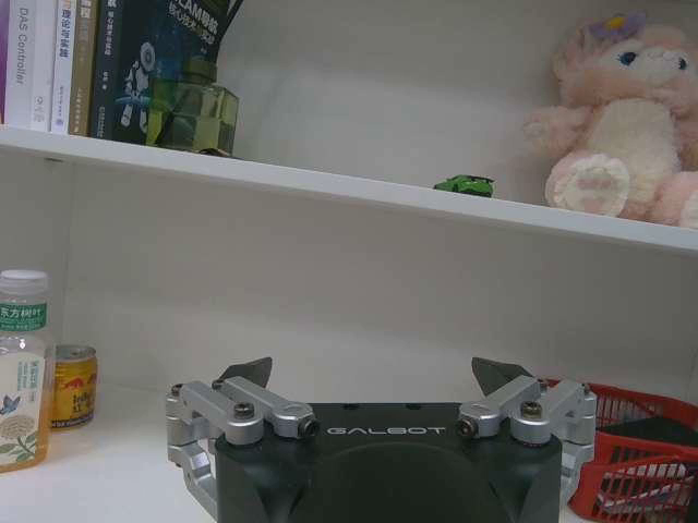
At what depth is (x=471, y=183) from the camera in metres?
0.371

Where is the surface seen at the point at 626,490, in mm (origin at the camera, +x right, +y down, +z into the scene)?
(316, 257, 429)

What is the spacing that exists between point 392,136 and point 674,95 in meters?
0.317

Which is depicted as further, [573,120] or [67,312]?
[67,312]

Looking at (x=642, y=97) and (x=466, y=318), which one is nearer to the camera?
(x=642, y=97)

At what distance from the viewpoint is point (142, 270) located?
22.12 inches

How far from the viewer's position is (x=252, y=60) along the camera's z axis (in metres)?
0.533

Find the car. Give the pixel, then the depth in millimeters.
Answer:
(464, 185), 371 millimeters

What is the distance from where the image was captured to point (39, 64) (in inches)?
14.90

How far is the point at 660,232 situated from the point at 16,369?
24.13 inches

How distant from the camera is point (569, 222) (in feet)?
1.156

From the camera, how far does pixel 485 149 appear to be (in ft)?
1.763

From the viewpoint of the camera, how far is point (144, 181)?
549 mm

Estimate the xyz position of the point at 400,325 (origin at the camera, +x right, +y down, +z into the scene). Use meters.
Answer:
(0.087, 0.097, 0.563)

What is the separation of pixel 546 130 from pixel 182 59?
43.6 cm

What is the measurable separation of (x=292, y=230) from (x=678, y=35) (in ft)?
1.648

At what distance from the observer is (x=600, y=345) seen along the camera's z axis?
0.560m

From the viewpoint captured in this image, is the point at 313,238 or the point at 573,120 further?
the point at 313,238
